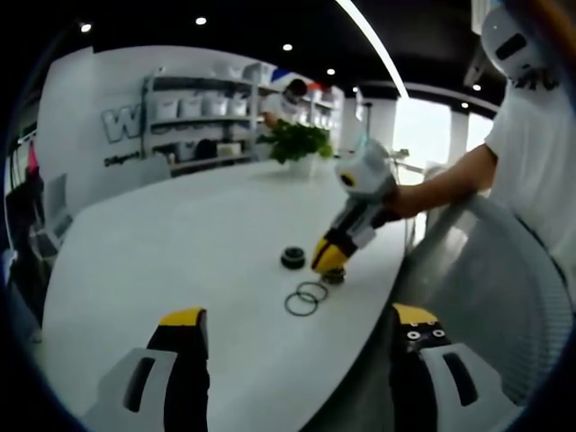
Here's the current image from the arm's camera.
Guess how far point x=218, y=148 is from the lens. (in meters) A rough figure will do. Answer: 2.29 meters
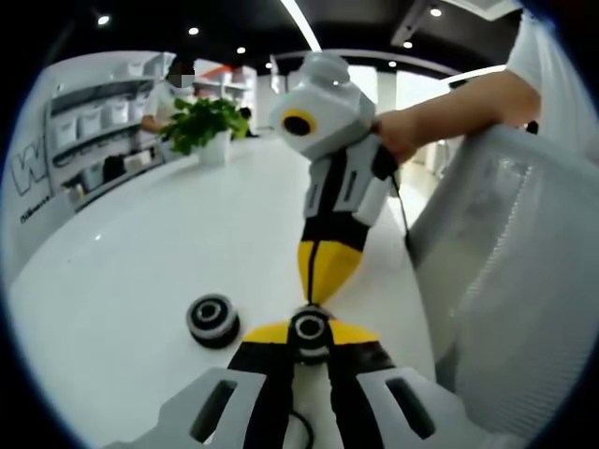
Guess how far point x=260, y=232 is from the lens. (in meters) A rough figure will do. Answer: 0.26 meters
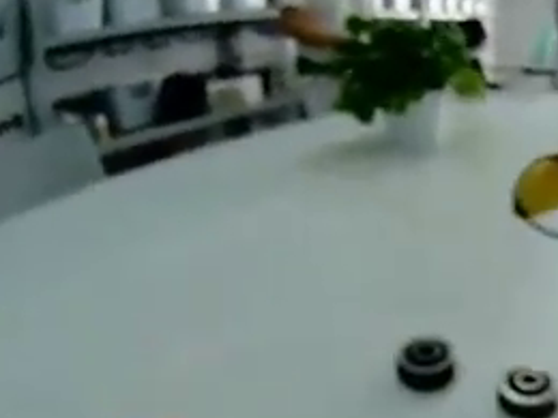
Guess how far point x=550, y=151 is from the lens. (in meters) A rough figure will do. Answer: 0.82 meters
